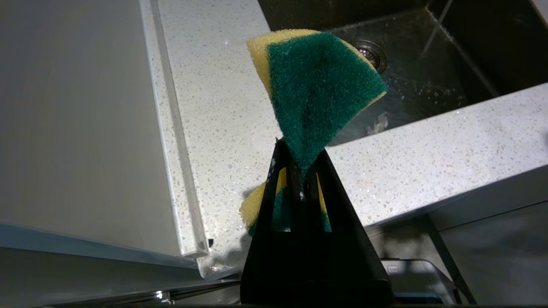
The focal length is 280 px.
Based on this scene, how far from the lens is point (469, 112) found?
1.091 feet

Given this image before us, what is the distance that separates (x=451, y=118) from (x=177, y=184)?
1.044ft

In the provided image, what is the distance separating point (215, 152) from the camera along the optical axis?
0.994ft

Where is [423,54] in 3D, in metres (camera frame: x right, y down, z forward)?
(0.339, -0.239, 0.629)

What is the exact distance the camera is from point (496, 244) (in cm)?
74.2

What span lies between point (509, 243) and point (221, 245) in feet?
2.583

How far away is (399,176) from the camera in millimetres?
298

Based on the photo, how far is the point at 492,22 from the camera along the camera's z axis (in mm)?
532

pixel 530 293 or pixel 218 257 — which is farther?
pixel 530 293

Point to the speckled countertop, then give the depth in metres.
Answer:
[222,106], 0.325 metres

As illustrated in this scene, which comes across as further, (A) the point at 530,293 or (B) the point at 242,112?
(A) the point at 530,293

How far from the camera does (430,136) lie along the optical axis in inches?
12.64

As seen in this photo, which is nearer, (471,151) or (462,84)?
(471,151)

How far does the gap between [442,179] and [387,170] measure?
57 mm

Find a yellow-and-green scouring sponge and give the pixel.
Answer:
[316,90]

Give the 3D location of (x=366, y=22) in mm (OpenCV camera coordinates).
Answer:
(221, -328, 665)

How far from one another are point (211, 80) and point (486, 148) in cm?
32.5

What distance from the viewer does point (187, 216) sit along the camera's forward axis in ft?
0.883

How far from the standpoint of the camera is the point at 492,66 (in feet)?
1.836
